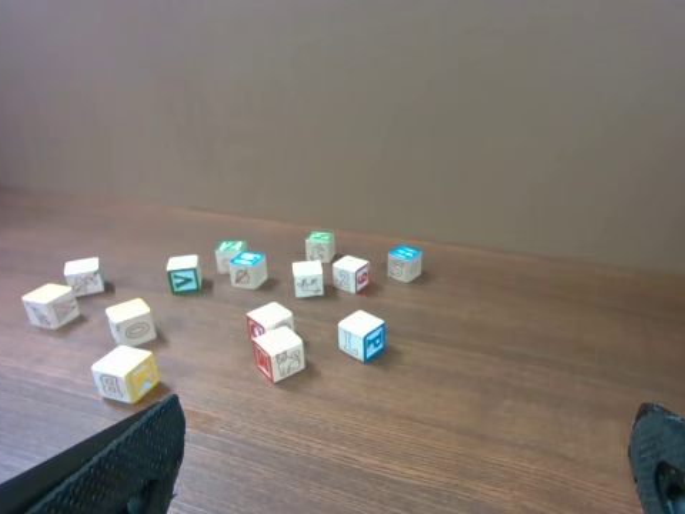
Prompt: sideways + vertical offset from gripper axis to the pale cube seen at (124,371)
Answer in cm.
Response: To line the gripper up with the pale cube seen at (124,371) in its own frame, it should move 21 centimetres to the left and 15 centimetres down.

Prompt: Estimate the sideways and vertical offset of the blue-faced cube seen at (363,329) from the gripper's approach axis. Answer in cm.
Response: You'd move 4 centimetres to the left and 15 centimetres down.

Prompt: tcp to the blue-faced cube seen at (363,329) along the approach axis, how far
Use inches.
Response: Something like 10 inches.

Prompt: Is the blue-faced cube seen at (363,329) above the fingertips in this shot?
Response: Yes.

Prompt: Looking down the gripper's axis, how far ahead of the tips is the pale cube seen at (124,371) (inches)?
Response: 8 inches in the pointing direction.

